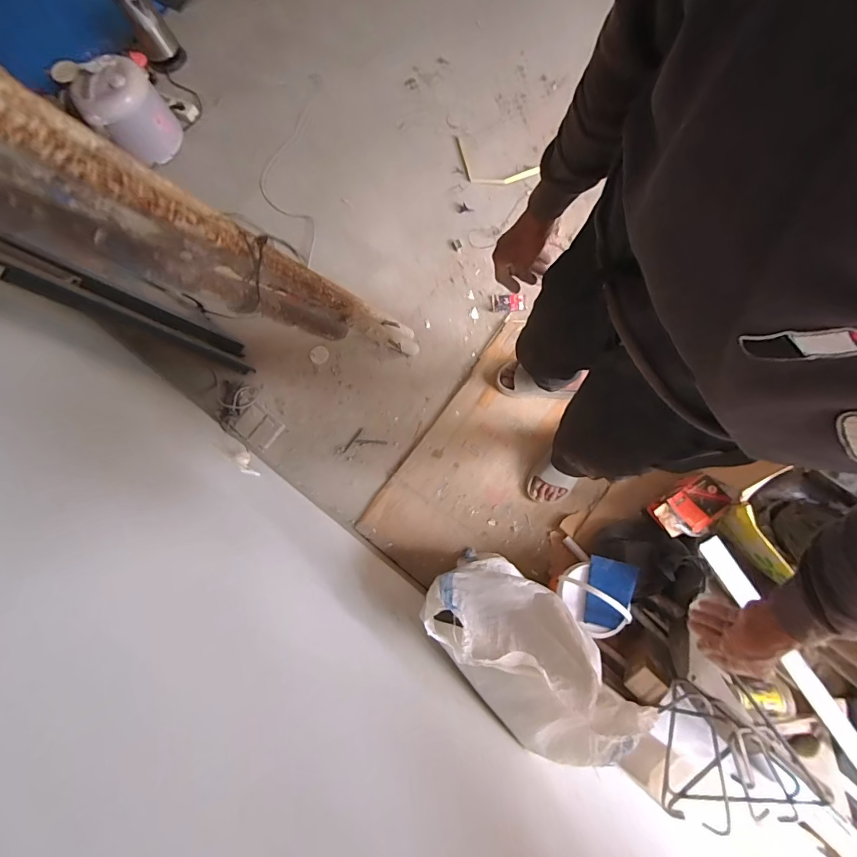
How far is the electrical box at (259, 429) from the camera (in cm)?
128.8
